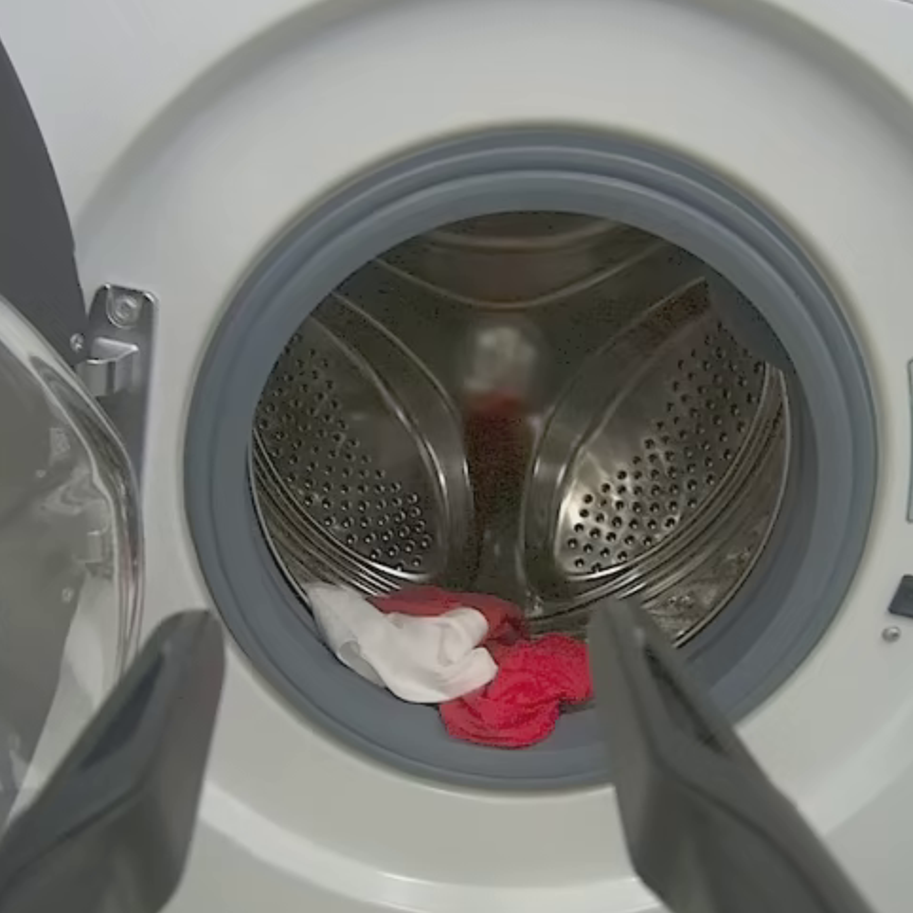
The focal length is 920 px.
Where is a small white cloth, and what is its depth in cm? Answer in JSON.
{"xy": [421, 656], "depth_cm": 55.2}
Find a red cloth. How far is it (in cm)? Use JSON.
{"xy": [504, 716], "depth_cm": 51.9}
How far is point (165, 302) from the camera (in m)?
0.415
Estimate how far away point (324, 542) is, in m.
0.856
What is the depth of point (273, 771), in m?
0.512
